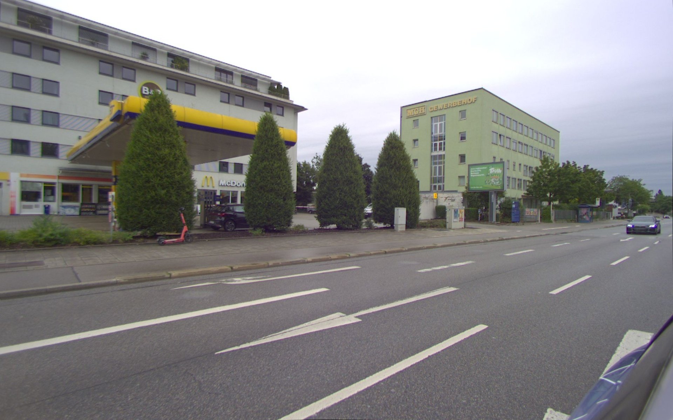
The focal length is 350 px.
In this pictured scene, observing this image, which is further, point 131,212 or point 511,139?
point 511,139

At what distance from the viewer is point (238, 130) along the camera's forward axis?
17.5 metres

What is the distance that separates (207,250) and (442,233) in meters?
13.9

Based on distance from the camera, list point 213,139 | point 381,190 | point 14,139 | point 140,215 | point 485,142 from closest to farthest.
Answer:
1. point 140,215
2. point 213,139
3. point 381,190
4. point 14,139
5. point 485,142

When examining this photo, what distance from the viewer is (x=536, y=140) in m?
67.2

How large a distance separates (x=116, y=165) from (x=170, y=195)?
218cm

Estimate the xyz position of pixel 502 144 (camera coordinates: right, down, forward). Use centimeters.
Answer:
(2767, -965, 5634)

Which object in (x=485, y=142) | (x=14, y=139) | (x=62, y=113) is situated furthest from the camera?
(x=485, y=142)

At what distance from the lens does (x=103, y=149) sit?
76.3 ft

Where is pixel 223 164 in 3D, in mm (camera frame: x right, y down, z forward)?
(-13731, -5101, 44040)

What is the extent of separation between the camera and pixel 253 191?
15.7 m

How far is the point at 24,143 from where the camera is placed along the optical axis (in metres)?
32.7

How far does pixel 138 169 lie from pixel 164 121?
6.55ft

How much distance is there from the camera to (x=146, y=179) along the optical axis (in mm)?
12093

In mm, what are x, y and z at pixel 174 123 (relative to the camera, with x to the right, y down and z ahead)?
(-5987, -3044, 13240)

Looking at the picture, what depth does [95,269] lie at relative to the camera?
7.78 m

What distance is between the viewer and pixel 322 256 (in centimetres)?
1072

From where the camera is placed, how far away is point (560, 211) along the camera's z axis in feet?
150

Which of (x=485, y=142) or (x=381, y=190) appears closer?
(x=381, y=190)

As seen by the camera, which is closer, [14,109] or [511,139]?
[14,109]

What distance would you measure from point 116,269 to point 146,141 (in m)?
5.94

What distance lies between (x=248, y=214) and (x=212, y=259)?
6.59 m

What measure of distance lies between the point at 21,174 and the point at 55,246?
27073 millimetres
